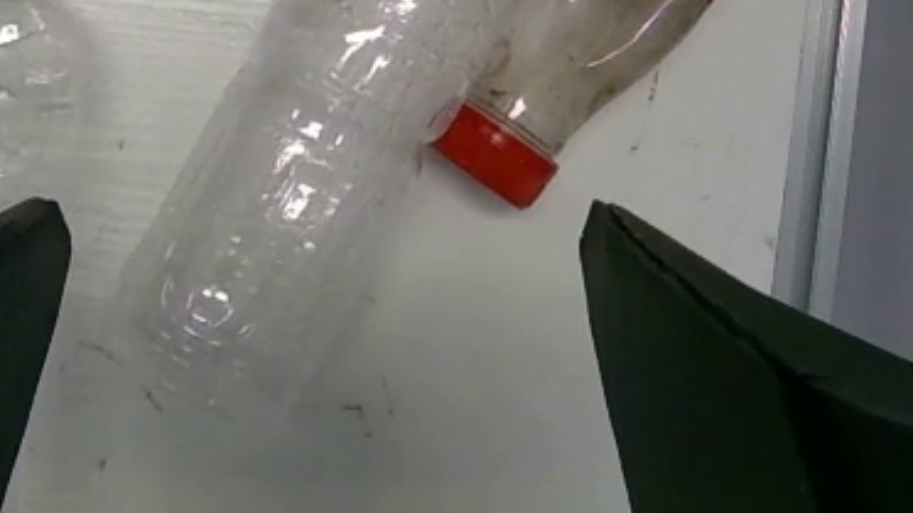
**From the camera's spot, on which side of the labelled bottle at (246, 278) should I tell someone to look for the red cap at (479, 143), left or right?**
right

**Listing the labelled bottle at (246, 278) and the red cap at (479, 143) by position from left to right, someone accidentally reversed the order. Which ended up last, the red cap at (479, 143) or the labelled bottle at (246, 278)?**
the labelled bottle

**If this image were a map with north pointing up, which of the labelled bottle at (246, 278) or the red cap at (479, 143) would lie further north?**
the red cap

